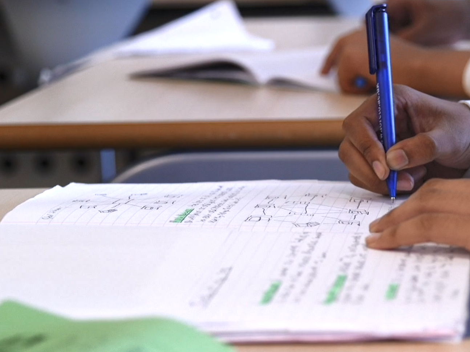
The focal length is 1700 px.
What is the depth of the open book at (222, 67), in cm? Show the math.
Endpoints: (131, 73), (338, 89)
Actual size ≈ 22.1 cm
Size in pixels = √((338 - 131)² + (89 - 73)²) = 208 px
Depth = focal length × actual size / size in pixels = 1700 × 22.1 / 208 = 180.6 cm
